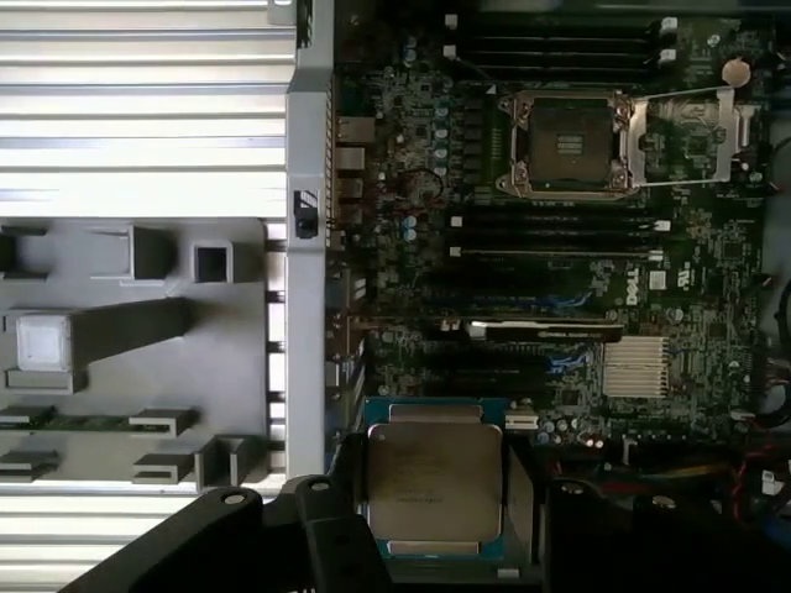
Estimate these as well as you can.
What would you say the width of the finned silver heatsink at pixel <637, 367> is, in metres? 0.05 m
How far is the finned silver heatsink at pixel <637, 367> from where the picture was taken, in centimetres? 35 cm
